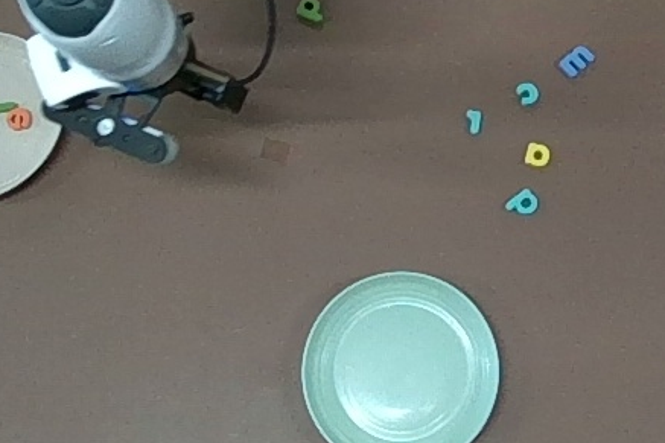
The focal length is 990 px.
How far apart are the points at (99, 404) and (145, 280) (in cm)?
13.2
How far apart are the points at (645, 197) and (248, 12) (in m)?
0.502
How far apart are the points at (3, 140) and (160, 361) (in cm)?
30.9
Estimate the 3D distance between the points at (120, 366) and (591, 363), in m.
0.489
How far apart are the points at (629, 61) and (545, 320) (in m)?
0.315
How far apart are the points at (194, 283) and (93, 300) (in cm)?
10.6
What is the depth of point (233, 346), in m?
1.039
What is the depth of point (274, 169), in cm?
110.2
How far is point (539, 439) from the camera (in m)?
1.011
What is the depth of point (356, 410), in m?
1.014
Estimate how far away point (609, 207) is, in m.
1.088
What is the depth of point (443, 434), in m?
1.003
